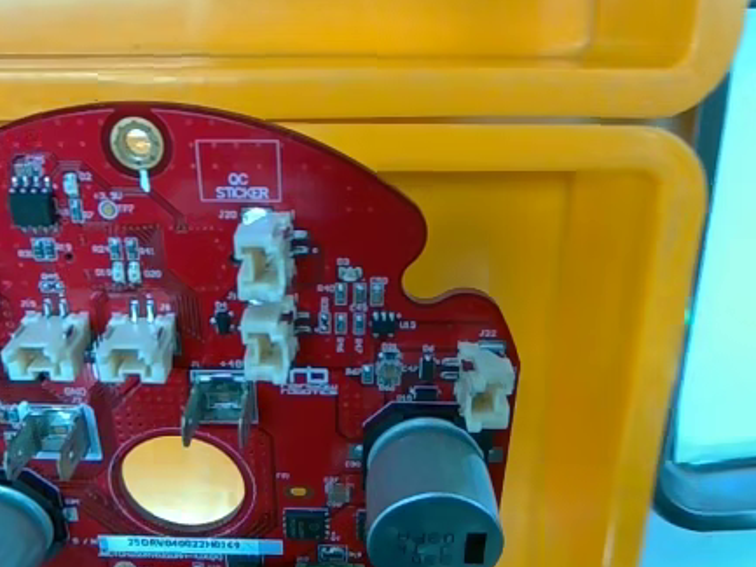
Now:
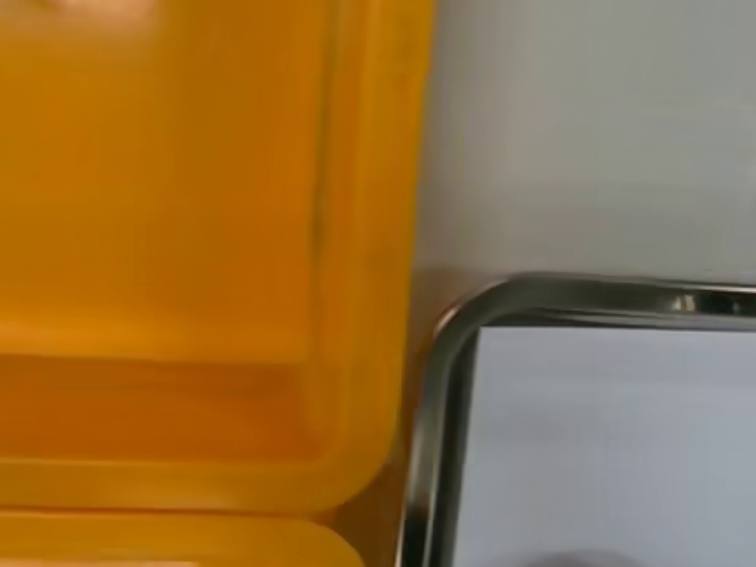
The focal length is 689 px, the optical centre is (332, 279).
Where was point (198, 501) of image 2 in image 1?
[569, 107]
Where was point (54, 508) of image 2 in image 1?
[446, 118]
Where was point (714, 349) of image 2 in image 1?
out of view
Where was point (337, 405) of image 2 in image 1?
[693, 9]
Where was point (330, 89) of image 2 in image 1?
out of view
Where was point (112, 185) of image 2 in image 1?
out of view
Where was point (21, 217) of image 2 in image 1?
out of view
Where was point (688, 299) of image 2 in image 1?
out of view
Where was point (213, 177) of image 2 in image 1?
out of view
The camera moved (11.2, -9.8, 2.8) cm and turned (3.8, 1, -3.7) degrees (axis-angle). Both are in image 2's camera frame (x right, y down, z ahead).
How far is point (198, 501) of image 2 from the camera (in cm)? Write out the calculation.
Same point in image 1: (569, 107)
Lens distortion: small
With the camera's turn undone = (569, 107) rotated by (-3.8, -1, 3.7) degrees = (561, 171)
Parallax in x = 561 - 198 = 363 px
Pixels from centre = 561 - 332 = 229 px
Depth = (focal length * move right - pixels from centre * move ahead) / parallax = (689 * 11.2 - 229 * 2.8) / 363 = (7716.8 - 641.2) / 363 = 7075.6 / 363 = 19.5 cm
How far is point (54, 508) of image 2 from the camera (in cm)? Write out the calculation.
Same point in image 1: (446, 118)
Lens distortion: small
With the camera's turn undone = (446, 118) rotated by (-3.8, -1, 3.7) degrees = (441, 173)
Parallax in x = 441 - 54 = 387 px
Pixels from centre = 441 - 332 = 109 px
Depth = (focal length * move right - pixels from centre * move ahead) / parallax = (689 * 11.2 - 109 * 2.8) / 387 = (7716.8 - 305.2) / 387 = 7411.6 / 387 = 19.2 cm
